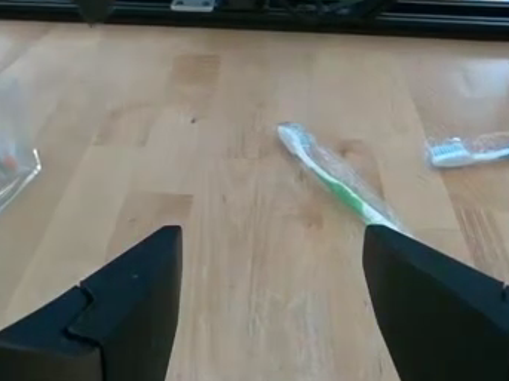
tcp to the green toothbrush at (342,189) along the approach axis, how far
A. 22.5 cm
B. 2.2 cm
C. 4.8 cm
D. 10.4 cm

A.

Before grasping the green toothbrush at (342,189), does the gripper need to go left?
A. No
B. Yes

A.

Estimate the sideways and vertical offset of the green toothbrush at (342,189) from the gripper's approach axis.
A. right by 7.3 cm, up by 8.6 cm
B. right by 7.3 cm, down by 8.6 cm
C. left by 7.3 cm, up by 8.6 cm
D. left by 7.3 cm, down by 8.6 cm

B.

